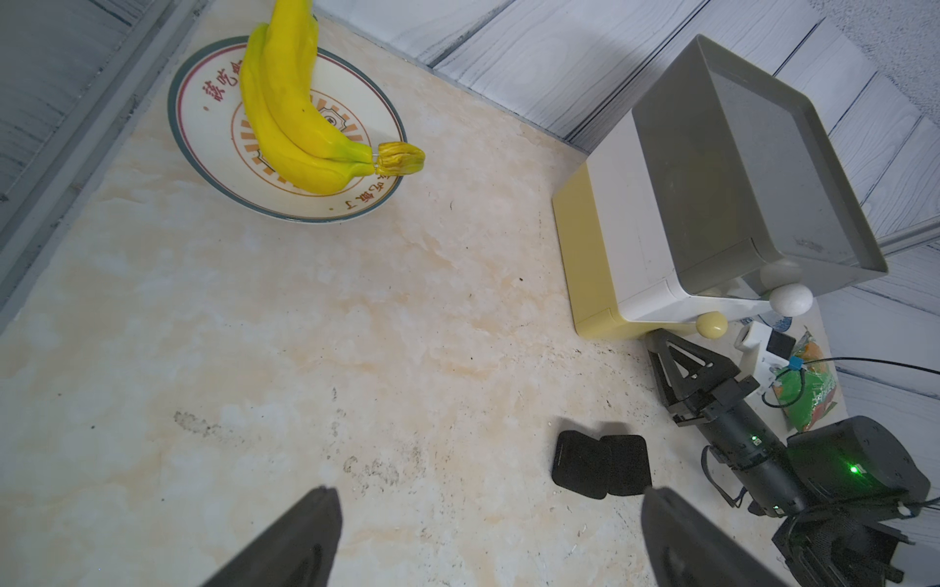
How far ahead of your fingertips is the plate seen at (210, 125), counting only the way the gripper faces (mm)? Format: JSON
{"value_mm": 269}
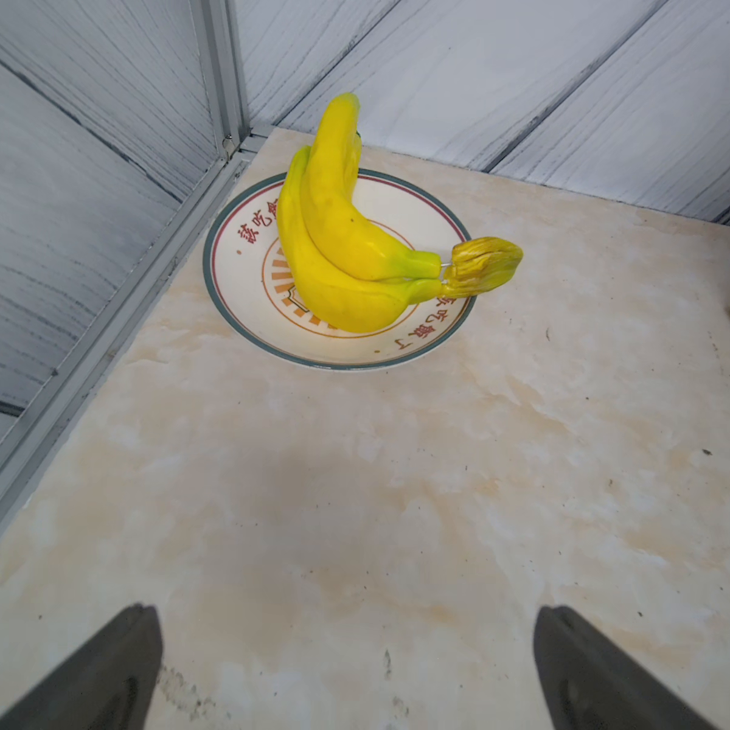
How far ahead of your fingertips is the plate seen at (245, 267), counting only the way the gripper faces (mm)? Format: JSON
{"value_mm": 242}
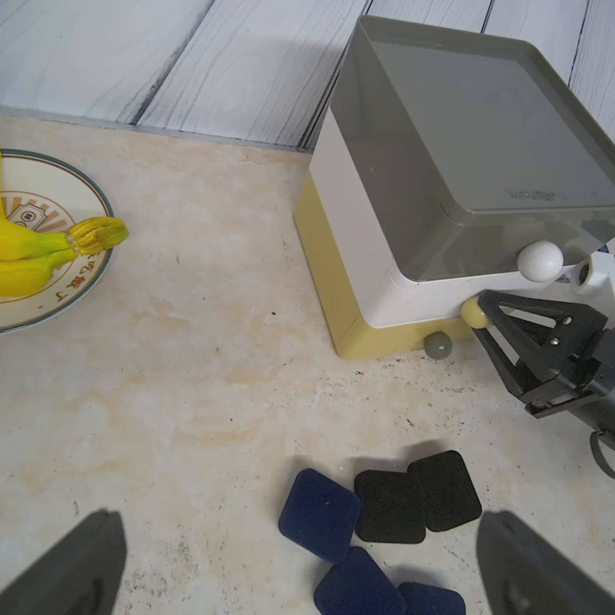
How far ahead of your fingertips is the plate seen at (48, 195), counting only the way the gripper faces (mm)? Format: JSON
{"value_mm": 333}
